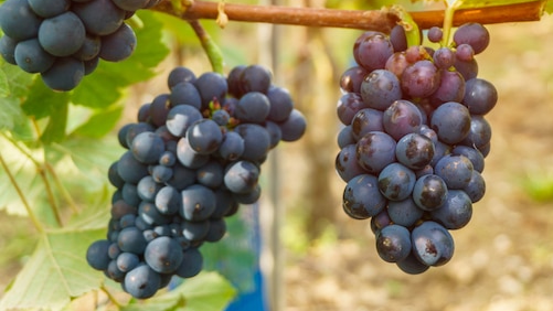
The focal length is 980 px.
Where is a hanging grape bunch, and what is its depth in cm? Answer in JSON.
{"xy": [415, 140], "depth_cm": 35.1}
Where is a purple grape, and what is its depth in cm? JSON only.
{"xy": [362, 197], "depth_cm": 35.6}
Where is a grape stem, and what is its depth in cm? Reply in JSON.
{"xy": [351, 17], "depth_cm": 40.2}
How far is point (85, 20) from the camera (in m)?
0.337
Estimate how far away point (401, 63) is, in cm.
36.8
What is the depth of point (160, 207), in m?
0.395
